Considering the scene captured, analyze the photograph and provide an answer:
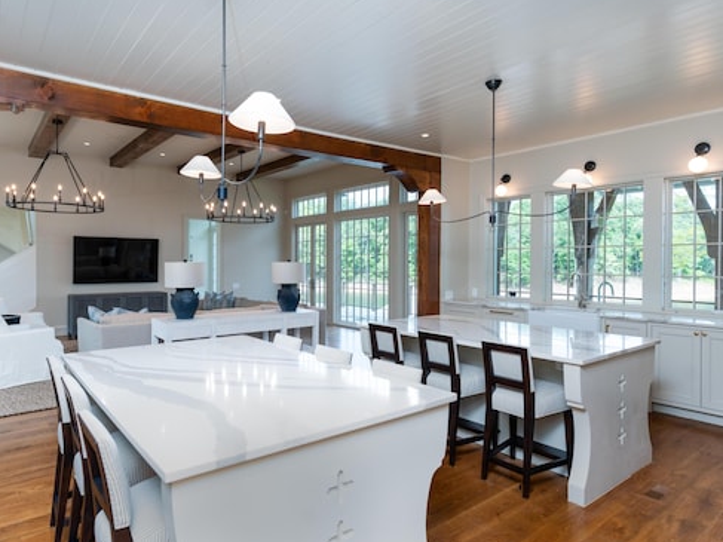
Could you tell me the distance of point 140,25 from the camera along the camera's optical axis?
273 centimetres

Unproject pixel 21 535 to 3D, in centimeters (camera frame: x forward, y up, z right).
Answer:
(218, -133, -171)

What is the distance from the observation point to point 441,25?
9.39 ft

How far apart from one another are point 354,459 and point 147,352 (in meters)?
1.63

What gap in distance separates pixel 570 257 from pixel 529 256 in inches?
19.4

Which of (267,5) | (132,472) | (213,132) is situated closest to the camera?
(132,472)

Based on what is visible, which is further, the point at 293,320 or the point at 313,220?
the point at 313,220

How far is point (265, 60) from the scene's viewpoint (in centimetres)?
326

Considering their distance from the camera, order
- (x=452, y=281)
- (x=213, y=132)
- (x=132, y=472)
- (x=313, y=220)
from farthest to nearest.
(x=313, y=220), (x=452, y=281), (x=213, y=132), (x=132, y=472)

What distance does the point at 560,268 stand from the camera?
18.9ft

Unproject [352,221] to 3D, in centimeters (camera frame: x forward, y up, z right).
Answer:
(908, 94, -20)

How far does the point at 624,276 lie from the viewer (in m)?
5.22

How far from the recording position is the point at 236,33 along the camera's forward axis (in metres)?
2.86

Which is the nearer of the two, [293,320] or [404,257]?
[293,320]

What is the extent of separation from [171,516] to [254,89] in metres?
3.43

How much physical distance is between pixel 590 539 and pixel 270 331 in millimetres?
3796

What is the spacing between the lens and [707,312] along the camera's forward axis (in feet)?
15.2

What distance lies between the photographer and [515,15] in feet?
9.11

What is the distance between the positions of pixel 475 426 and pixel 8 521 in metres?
3.00

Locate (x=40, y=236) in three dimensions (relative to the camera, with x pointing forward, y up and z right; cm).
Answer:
(770, 59, -556)

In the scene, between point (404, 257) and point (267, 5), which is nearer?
point (267, 5)

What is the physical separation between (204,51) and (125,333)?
323 cm

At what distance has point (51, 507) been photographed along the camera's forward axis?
2441mm
